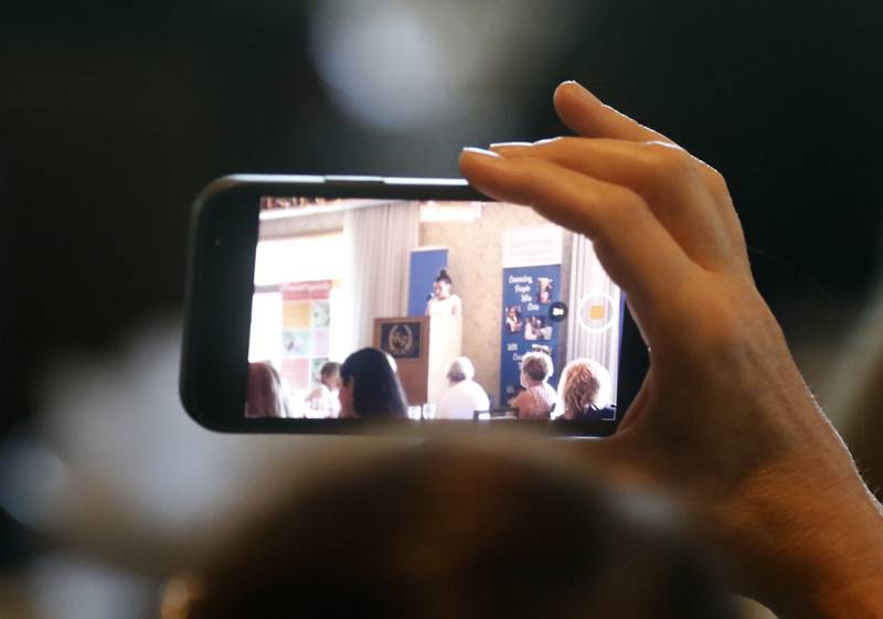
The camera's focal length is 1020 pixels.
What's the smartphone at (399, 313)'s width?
72 mm.
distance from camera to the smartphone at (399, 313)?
303 mm.
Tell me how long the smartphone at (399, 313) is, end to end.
132 mm.
